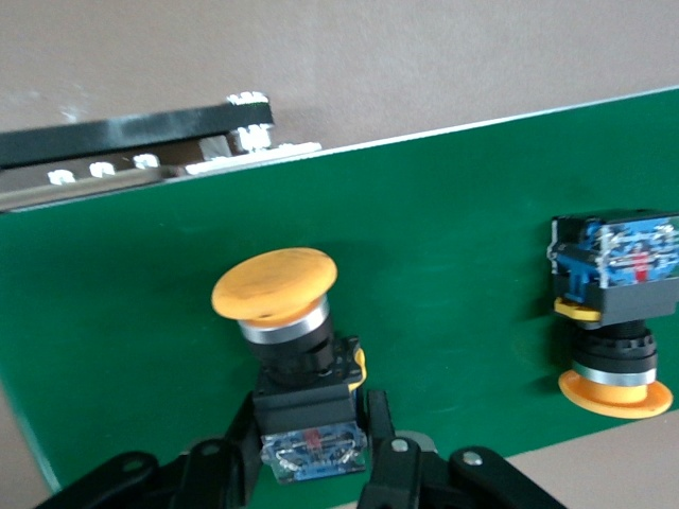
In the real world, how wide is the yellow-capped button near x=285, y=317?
approx. 4 cm
